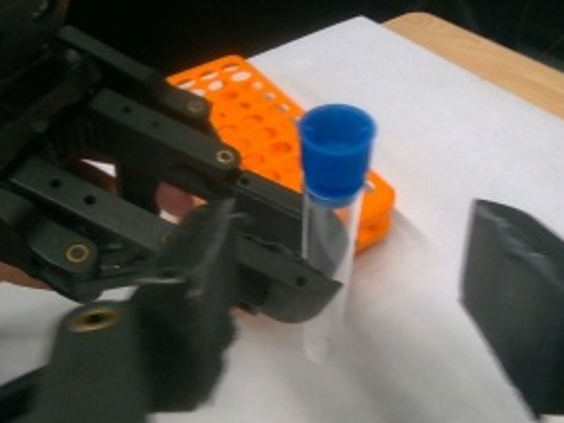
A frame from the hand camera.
Give me the range from the camera to the point at (43,62). (Unit: inches) Just the number.
5.8

Depth of the blue cap from the viewer in inches? Just the number.
3.6

